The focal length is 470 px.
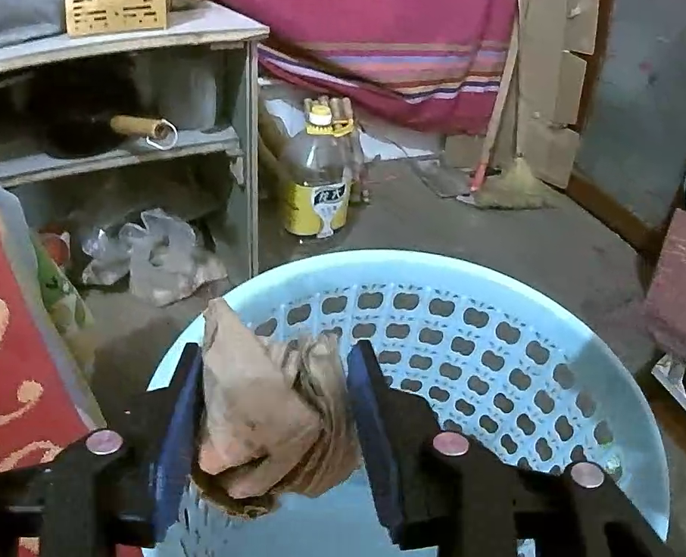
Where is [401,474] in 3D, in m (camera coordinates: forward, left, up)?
(0.076, -0.011, -0.034)

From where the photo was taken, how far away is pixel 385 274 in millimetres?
278

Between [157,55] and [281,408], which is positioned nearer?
[281,408]

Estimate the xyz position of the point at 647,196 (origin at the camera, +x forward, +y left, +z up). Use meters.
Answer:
(1.278, -1.005, 0.239)

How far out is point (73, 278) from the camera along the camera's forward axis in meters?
0.820

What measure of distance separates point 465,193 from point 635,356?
2.350ft

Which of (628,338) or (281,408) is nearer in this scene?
(281,408)

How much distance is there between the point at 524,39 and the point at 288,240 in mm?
1037

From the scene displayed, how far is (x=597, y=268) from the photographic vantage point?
1224 millimetres

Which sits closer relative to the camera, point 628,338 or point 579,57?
point 628,338

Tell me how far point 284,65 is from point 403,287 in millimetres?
950

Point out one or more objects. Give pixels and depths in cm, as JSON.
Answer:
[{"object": "crumpled brown paper wad", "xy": [268, 418], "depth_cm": 10.2}, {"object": "light blue perforated plastic basket", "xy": [487, 365], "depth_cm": 29.7}]

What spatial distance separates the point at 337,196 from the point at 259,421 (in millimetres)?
968

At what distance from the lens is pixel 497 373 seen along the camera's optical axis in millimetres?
294

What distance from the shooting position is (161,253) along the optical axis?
33.12 inches

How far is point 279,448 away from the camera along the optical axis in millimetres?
101

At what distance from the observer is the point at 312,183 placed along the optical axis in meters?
1.009

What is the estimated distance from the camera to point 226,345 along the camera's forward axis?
0.111 meters
